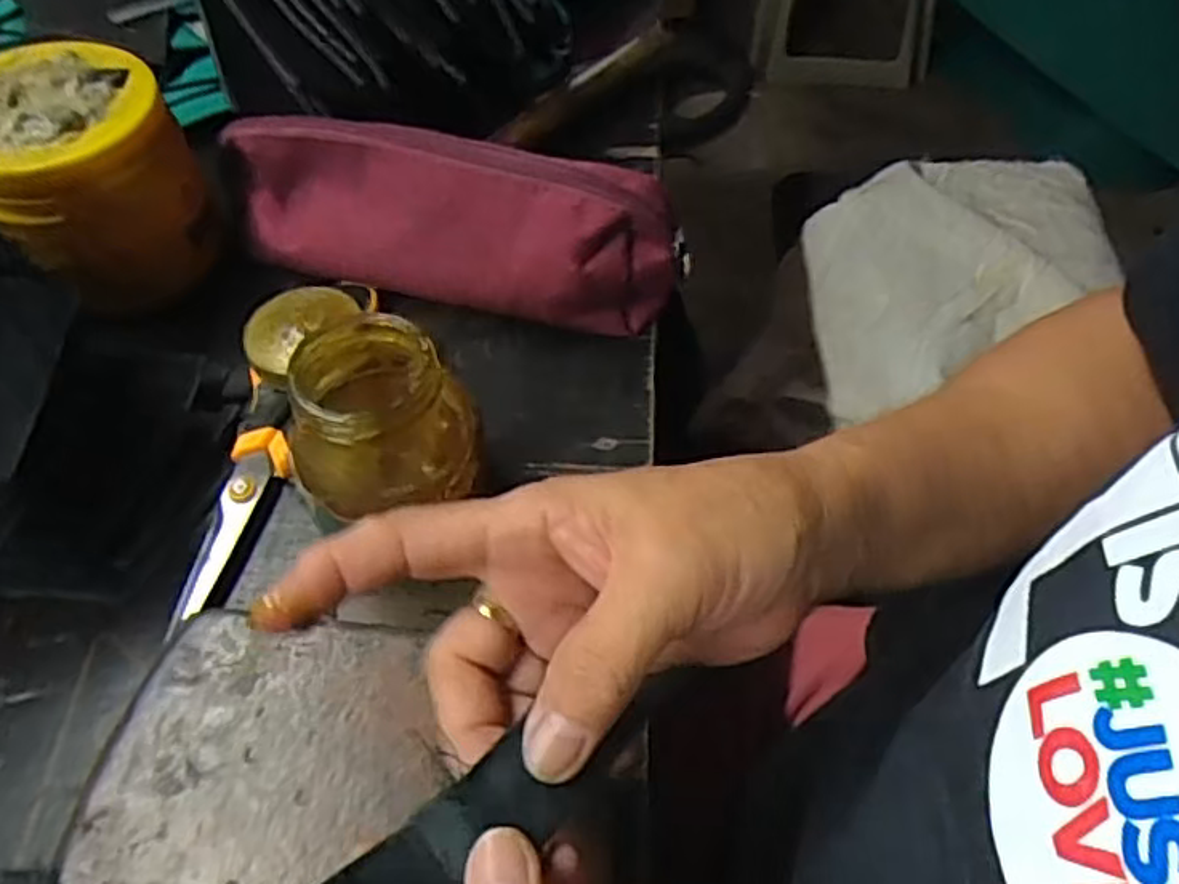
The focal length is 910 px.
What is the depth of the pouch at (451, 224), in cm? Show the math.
Edges: (235, 178), (675, 259)
True size ≈ 20.4 cm
Apparent size = √((675 − 235)² + (259 − 178)²) = 447 px
Depth = focal length × true size / apparent size = 910 × 20.4 / 447 = 41.5 cm
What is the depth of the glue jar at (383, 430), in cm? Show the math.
Edges: (369, 311), (369, 515)
True size ≈ 7.7 cm
Apparent size = 515 − 311 = 204 px
Depth = focal length × true size / apparent size = 910 × 7.7 / 204 = 34.3 cm
